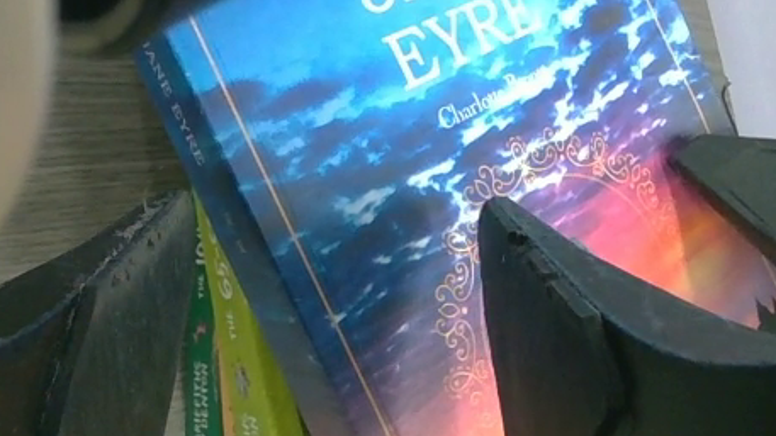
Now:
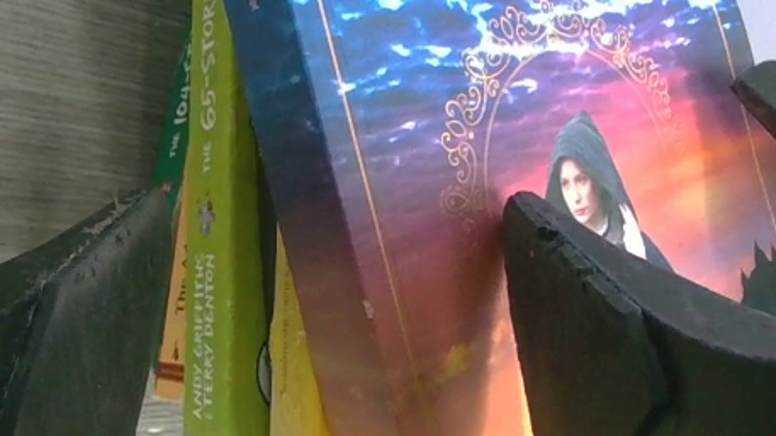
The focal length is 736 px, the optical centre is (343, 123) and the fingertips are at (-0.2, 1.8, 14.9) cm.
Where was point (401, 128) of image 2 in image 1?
[396, 333]
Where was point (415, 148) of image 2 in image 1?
[413, 347]
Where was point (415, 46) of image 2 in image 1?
[396, 249]
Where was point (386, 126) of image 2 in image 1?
[381, 339]
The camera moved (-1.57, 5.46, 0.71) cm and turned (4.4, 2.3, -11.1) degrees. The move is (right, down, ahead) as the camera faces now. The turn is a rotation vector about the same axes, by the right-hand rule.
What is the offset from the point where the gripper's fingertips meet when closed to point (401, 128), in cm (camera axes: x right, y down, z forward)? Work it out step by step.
Match in image 1: (396, 333)
Lens distortion: small
Corrected for the turn = (396, 333) rotated by (-4.4, -2.3, 11.1) degrees = (320, 399)
Disparity in y = 399 − 128 = 271 px
Pixels from centre = 399 − 123 = 276 px
Depth = (focal length × move down − pixels from centre × move ahead) / disparity = (736 × 5.46 − 276 × 0.71) / 271 = (4018.56 − 195.96) / 271 = 3822.6 / 271 = 14.1 cm
Right of the camera = (x − centre x) × depth / focal length = (401 − 343) × 14.1 / 736 = 1.1 cm
Down from the camera = (y − centre y) × depth / focal length = (128 − 123) × 14.1 / 736 = 0.1 cm
Offset = (right, down, depth) − fingertips = (1.1, 0.1, 14.1) − (-0.2, 1.8, 14.9) = (1.3, -1.7, -0.8) cm
Would closing now pinch that exact spot? maybe
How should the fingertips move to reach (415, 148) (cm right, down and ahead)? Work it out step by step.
Match in image 1: (413, 347)
Lens distortion: small
Corrected for the turn = (413, 347) rotated by (-4.4, -2.3, 11.1) degrees = (334, 416)
Disparity in y = 416 − 148 = 268 px
Pixels from centre = 416 − 123 = 293 px
Depth = (focal length × move down − pixels from centre × move ahead) / disparity = (736 × 5.46 − 293 × 0.71) / 268 = (4018.56 − 208.03) / 268 = 3810.53 / 268 = 14.2 cm
Right of the camera = (x − centre x) × depth / focal length = (415 − 343) × 14.2 / 736 = 1.4 cm
Down from the camera = (y − centre y) × depth / focal length = (148 − 123) × 14.2 / 736 = 0.5 cm
Offset = (right, down, depth) − fingertips = (1.4, 0.5, 14.2) − (-0.2, 1.8, 14.9) = (1.6, -1.3, -0.7) cm
Would closing now pinch that exact spot? maybe
